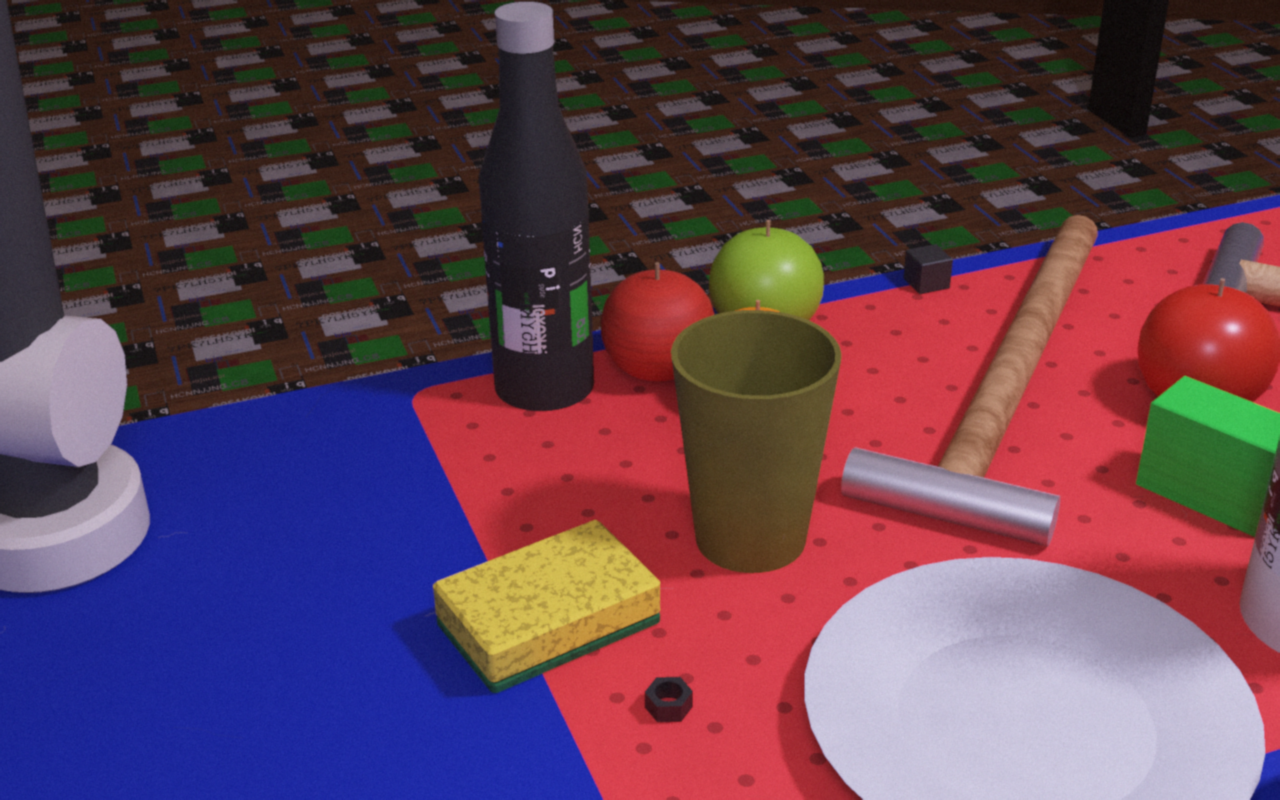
From where the camera is, is the sponge at 546,605 the more distant one compared to the cube at 928,269? Write 1 for yes and 0 for no. Answer: 0
Compute the depth of the nut at 668,691 in camera coordinates. I need it in m. Roughly is fine. Use a full sentence. Answer: The distance from the camera to the nut at 668,691 is 0.75 m.
I want to know how far the cup at 752,436 is from the camera. I need it in m. Roughly is fine. Use a full sentence. Answer: The cup at 752,436 lies at roughly 0.77 m from the camera.
How much distance separates the camera from the surface at 1239,506? I need it in m. Roughly is fine. Use a full sentence. Answer: The camera sees the surface at 1239,506 at a depth of 0.84 m.
what depth is the surface at 1254,167 at
I need it in m. Roughly is fine. Use a full sentence. Answer: From the lens, the surface at 1254,167 is about 2.60 m away.
farther from camera: the surface at 1163,402 or the surface at 402,144? Use a full sentence. Answer: Of the surface at 1163,402 and the surface at 402,144, the one sitting further away is the surface at 402,144.
How much extra distance from the camera does the surface at 849,358 have compared with the surface at 719,422? I need it in m. Roughly is fine. Use a full sentence. Answer: From the viewpoint, the surface at 849,358 is farther than the surface at 719,422 by approximately 0.23 m.
